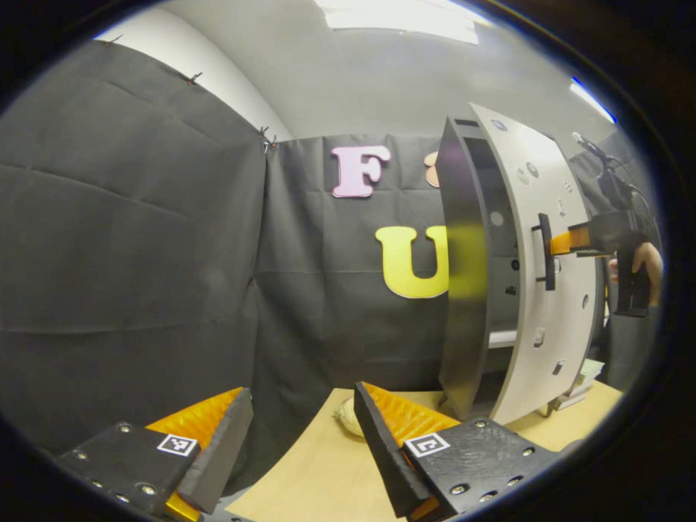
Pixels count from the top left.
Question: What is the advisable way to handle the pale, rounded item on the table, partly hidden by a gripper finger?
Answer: Grasp it gently, without squeezing hard

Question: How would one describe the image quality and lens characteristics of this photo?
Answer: The scene is adequately lit and mostly clear, with strong fisheye distortion and dark corners.

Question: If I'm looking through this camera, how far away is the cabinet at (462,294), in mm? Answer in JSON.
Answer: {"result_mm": 626}

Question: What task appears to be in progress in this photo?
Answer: Opening or closing a cabinet door

